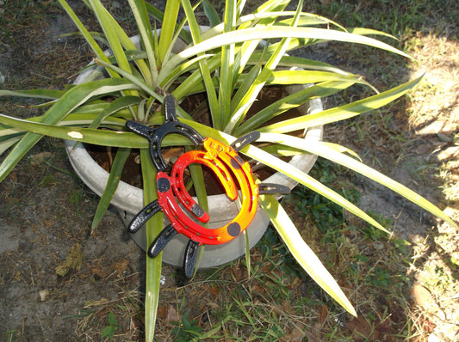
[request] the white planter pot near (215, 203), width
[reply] 32.2 cm
